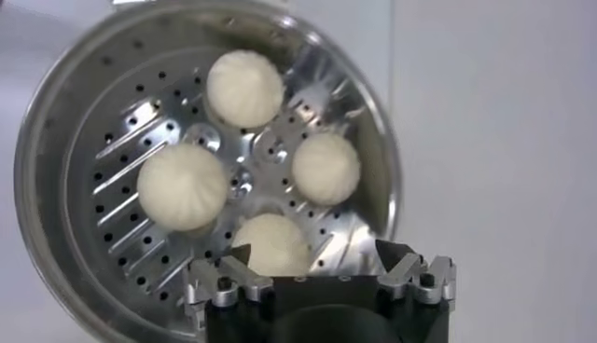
<question>Give me the depth of the point at (76, 183). Reply in plain English.</question>
<answer>The camera sees the point at (76, 183) at a depth of 9.9 in.</answer>
<question>For this image, determine the depth of the steamer at (56, 121). Reply in plain English.</question>
<answer>In this image, the depth of the steamer at (56, 121) is roughly 8.6 in.</answer>
<question>Quick one: depth of the point at (503, 206)? Reply in plain English.</question>
<answer>Measured from the camera, the point at (503, 206) is 16.2 in away.</answer>
<question>How far is the point at (22, 223) from where the picture was taken? Reply in plain English.</question>
<answer>The point at (22, 223) has a depth from the camera of 7.1 in.</answer>
<question>From the steamer at (56, 121), how far is the point at (575, 254)? Reply in plain English.</question>
<answer>The actual distance between the steamer at (56, 121) and the point at (575, 254) is close to 23.5 in.</answer>
<question>Is the point at (222, 83) nearer to the camera than the point at (36, 134), or the other way round? Reply in plain English.</question>
<answer>Measured from the camera, the closer of the point at (36, 134) and the point at (222, 83) is the point at (36, 134).</answer>
<question>Which is the far one, the point at (44, 226) or the point at (575, 254)? Reply in plain English.</question>
<answer>Between the point at (44, 226) and the point at (575, 254), the object deeper in the scene is the point at (575, 254).</answer>
